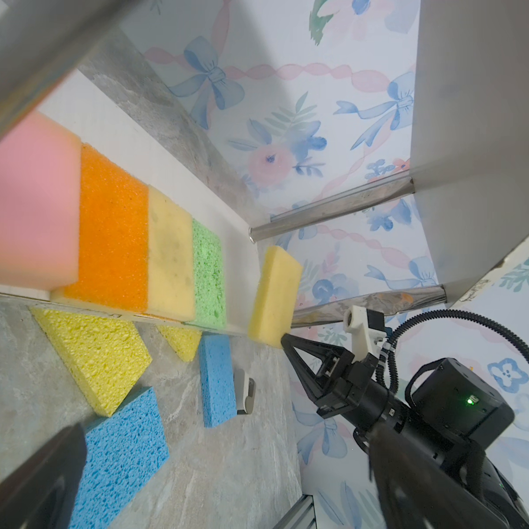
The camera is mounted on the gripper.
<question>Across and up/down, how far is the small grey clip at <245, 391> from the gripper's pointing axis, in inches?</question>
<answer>Right 1.2 inches, down 12.1 inches</answer>
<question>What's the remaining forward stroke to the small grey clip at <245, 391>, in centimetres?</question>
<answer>29.4 centimetres</answer>
